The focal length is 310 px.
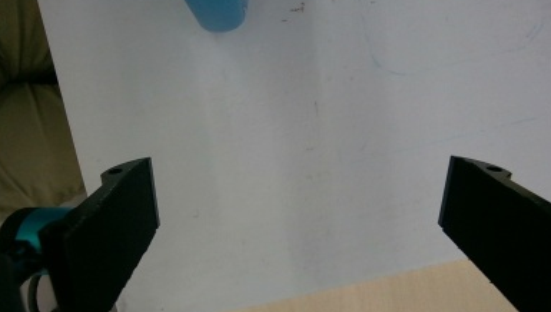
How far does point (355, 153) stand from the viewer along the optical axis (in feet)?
1.013

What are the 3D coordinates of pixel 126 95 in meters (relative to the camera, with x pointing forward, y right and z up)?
(0.292, -0.144, 0.059)

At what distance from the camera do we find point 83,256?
0.199 ft

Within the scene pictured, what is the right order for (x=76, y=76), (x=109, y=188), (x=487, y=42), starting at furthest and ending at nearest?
(x=487, y=42)
(x=76, y=76)
(x=109, y=188)

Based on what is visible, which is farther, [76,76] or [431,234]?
[431,234]

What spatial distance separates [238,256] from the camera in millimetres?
309

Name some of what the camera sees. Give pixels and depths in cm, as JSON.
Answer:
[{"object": "bare white sheet", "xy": [305, 156], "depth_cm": 30.6}]

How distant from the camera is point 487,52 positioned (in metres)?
0.309

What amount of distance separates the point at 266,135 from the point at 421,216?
175mm

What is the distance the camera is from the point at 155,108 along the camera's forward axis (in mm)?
295

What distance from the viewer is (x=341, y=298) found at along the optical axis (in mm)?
323

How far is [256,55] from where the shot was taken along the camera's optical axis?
0.974 ft

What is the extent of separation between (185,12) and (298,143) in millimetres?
166

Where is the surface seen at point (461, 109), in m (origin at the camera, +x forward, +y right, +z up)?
(0.312, 0.184, 0.046)

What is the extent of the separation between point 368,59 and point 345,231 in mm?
170

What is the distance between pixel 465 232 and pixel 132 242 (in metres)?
0.094

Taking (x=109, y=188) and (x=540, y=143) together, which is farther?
(x=540, y=143)

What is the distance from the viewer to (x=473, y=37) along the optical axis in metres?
0.308
